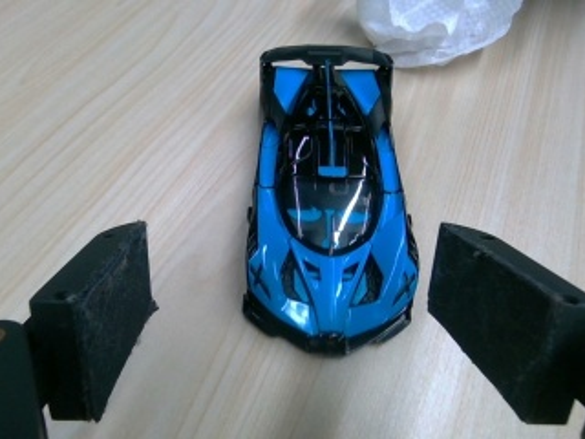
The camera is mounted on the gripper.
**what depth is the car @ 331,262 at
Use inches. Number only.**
6.0

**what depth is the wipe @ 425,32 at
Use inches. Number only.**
9.1

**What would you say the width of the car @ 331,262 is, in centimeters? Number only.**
6.3

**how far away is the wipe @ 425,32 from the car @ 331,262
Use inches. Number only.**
6.5

